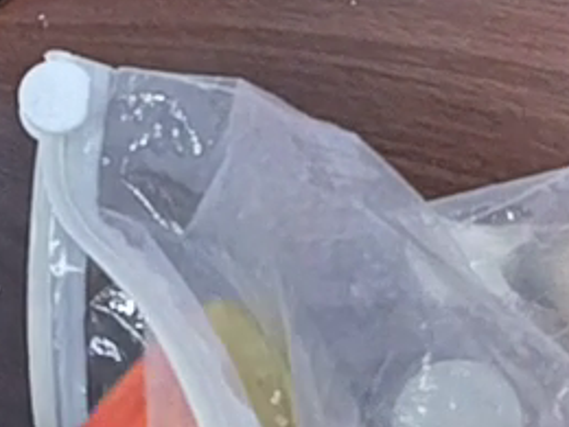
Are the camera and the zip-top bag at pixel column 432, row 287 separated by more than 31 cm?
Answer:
No
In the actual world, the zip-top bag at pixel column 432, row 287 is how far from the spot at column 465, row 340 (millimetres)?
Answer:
14 mm
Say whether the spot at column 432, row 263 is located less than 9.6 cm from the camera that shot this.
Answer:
No
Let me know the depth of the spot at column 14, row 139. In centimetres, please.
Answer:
30.1 cm
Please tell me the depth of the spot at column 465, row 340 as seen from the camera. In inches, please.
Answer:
6.0 in
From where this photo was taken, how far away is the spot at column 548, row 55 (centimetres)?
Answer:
19.4 cm
